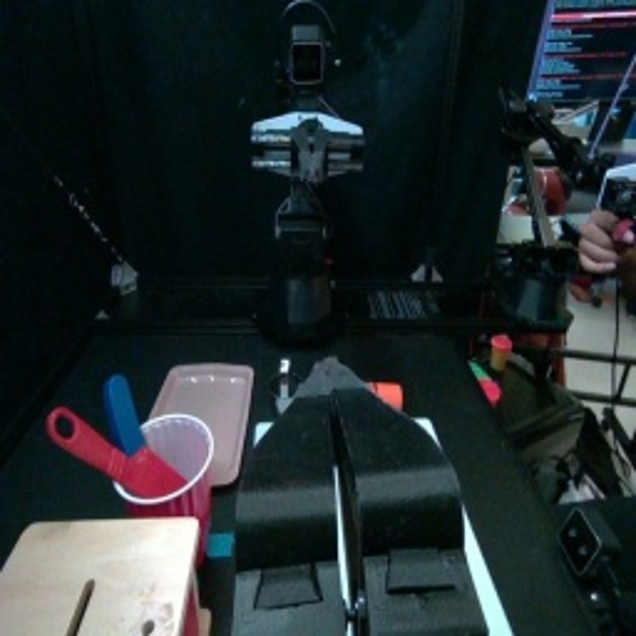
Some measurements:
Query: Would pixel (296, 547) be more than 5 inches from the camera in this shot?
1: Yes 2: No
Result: 2
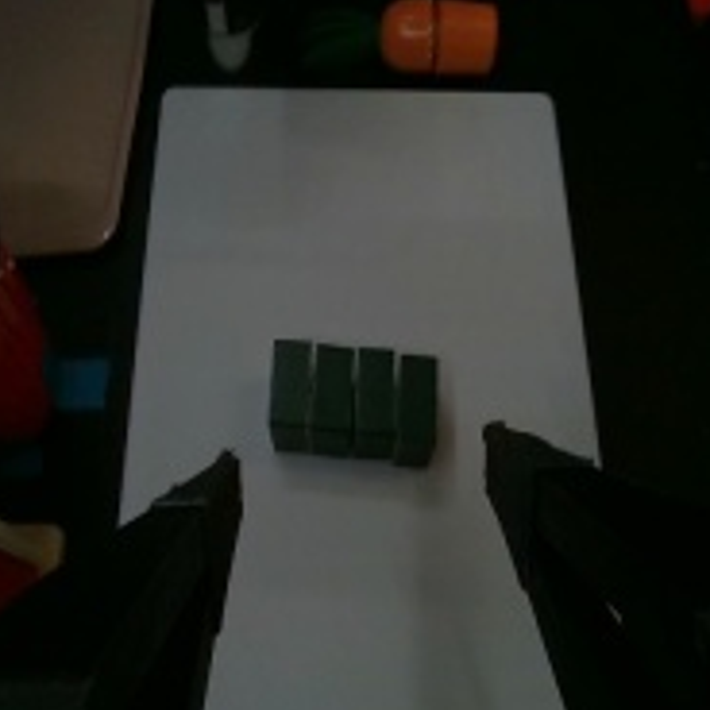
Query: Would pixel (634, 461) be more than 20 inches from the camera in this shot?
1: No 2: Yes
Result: 1
